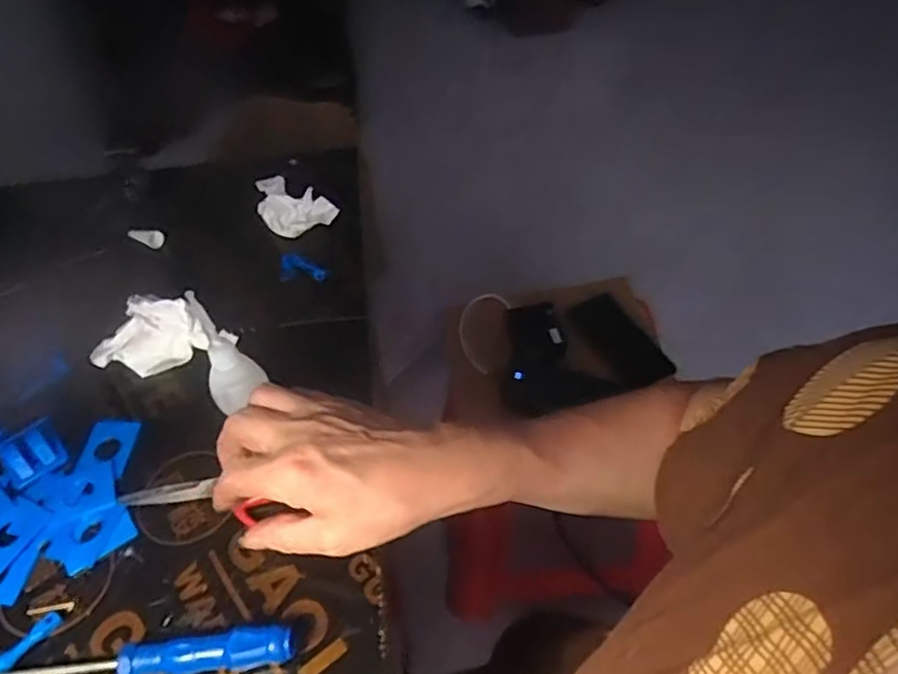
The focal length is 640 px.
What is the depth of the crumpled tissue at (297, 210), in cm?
54.5
